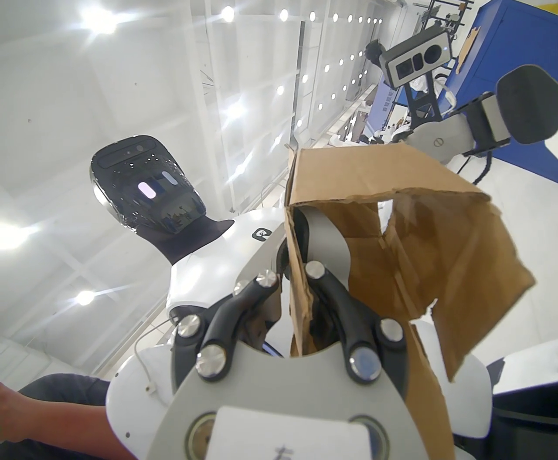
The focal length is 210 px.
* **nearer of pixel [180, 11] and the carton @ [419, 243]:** The carton @ [419, 243]
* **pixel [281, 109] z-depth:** 5.1m
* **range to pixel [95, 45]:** 2.2m
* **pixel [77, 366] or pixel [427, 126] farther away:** Pixel [77, 366]
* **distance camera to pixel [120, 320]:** 3.4m
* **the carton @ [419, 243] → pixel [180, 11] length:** 4.3m
